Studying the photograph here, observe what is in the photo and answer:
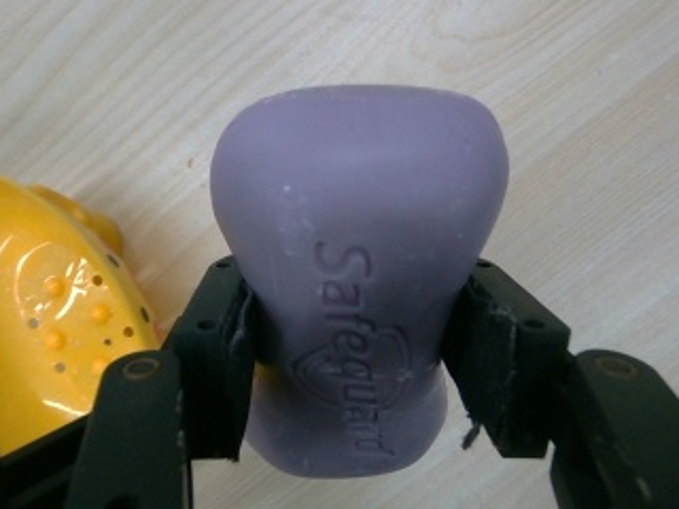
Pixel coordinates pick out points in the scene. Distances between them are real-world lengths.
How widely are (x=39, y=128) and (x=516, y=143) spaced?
0.209m

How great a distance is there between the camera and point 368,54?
0.199 metres

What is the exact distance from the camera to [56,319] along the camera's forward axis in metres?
0.173

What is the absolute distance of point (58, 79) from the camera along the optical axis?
0.632ft

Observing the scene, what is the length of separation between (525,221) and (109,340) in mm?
182

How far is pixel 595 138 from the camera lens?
0.674 ft

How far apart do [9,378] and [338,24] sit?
0.636 feet

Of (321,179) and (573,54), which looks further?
(573,54)

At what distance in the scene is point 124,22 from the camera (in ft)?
0.632

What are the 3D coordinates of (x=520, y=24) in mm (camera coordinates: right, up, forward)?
(77, 99, 201)

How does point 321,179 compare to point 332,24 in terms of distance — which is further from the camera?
point 332,24

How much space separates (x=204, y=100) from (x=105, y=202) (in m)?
0.063

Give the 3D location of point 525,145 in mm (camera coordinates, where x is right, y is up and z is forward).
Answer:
(80, 47, 204)

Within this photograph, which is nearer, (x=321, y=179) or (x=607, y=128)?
(x=321, y=179)

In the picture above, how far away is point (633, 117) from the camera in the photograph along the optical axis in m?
0.206

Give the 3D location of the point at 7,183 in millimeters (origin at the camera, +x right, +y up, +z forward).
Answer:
(-106, 23, 140)

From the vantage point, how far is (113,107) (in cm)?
19.5

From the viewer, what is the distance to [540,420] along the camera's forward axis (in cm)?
7.6

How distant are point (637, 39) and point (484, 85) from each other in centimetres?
6.8

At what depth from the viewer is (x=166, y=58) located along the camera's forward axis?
19.5 centimetres

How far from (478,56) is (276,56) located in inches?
3.41
